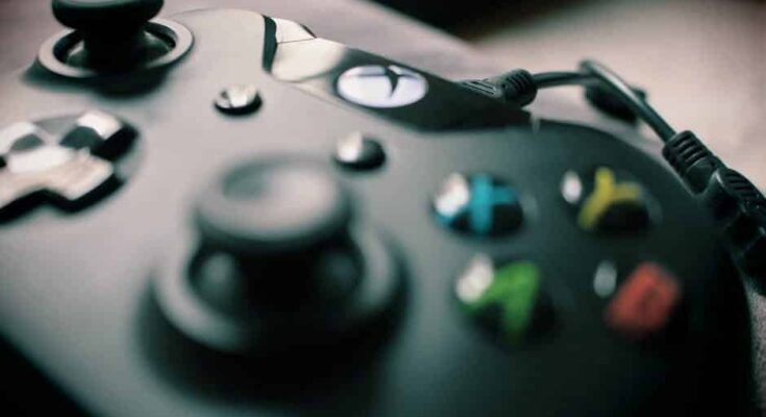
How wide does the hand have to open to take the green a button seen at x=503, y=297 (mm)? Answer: around 11 millimeters
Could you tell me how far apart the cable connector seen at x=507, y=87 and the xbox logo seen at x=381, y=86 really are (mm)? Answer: around 34 millimeters
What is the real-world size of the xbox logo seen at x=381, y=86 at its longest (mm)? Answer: around 12 millimeters
